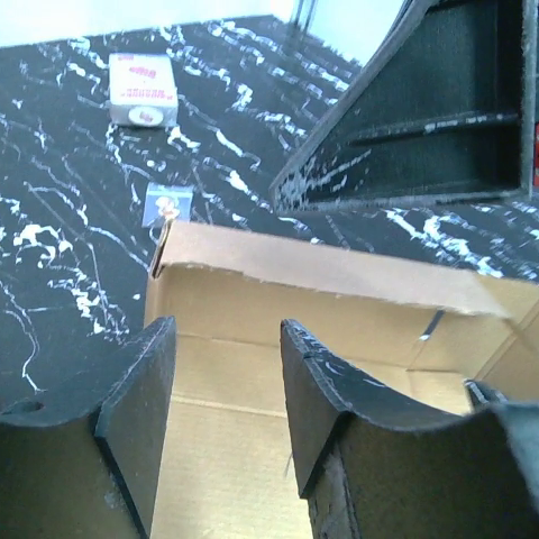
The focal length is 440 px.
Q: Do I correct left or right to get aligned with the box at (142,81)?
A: Left.
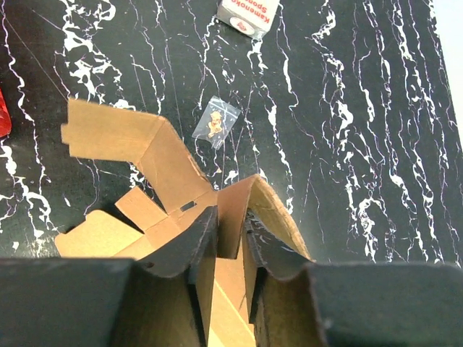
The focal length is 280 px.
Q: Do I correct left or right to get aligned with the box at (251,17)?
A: Right.
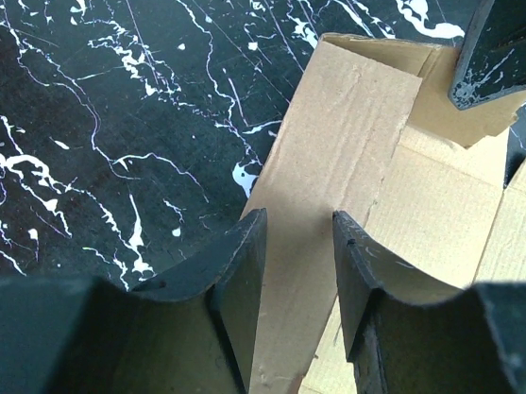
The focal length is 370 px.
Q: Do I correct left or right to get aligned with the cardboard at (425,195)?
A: Right.
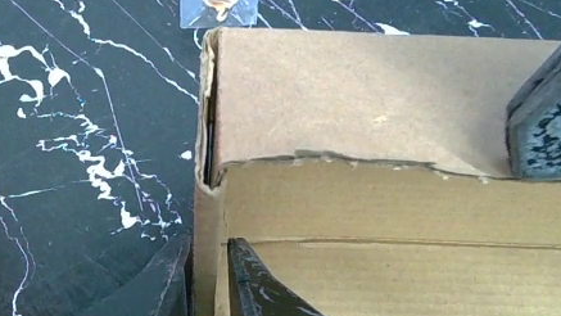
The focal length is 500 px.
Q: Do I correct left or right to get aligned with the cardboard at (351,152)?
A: Right.
